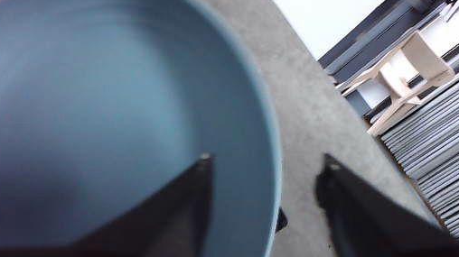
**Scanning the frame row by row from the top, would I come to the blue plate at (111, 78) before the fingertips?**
Yes

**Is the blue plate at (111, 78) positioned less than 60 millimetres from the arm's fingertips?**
No

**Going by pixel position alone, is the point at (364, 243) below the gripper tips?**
Yes

